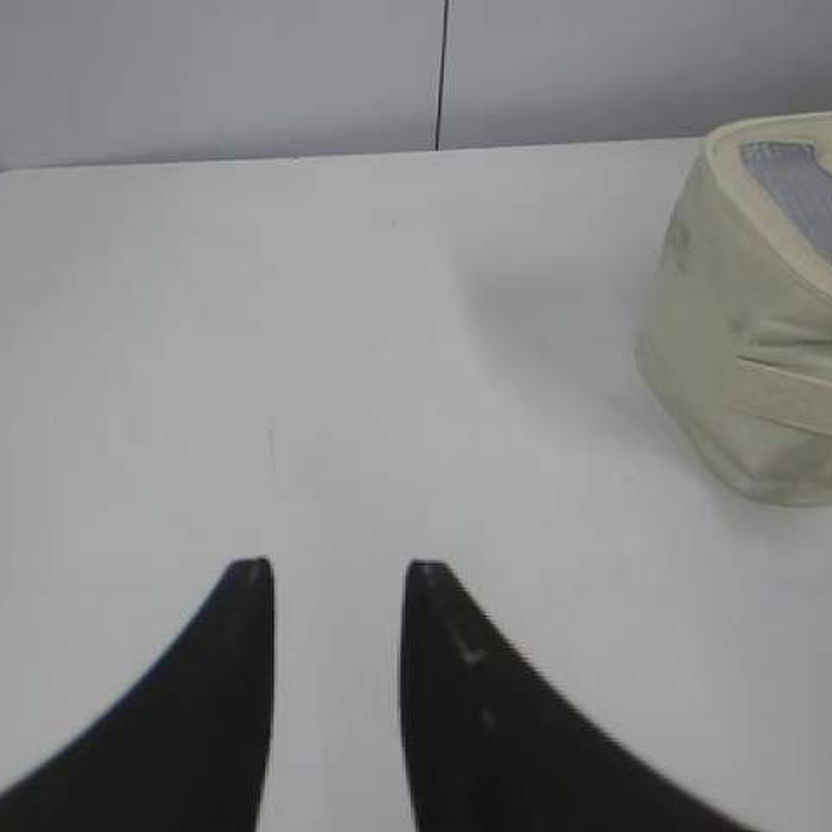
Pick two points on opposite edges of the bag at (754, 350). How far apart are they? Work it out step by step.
True size ≈ 19.1 cm
Edges: (754, 120), (754, 498)
Size in the image = 498 − 120 = 378 px
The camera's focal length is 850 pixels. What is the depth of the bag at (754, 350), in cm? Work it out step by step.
Depth = focal length × true size ÷ size in the image = 850 × 19.1 ÷ 378 = 42.9 cm
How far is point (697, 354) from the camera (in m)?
0.444
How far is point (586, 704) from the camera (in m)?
0.368
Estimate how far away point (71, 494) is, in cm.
46.5
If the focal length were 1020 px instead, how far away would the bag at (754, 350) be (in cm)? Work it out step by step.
Depth = focal length × true size ÷ size in the image = 1020 × 19.1 ÷ 378 = 51.5 cm
